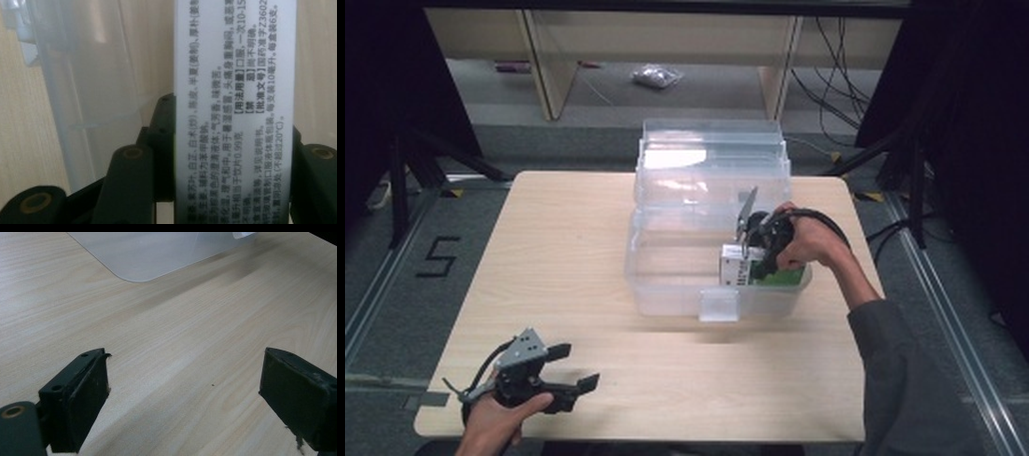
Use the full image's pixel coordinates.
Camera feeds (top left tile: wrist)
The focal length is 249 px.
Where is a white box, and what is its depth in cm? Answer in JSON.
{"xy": [233, 73], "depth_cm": 6.4}
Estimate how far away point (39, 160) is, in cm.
18.4
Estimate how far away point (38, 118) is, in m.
0.181
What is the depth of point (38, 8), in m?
0.171
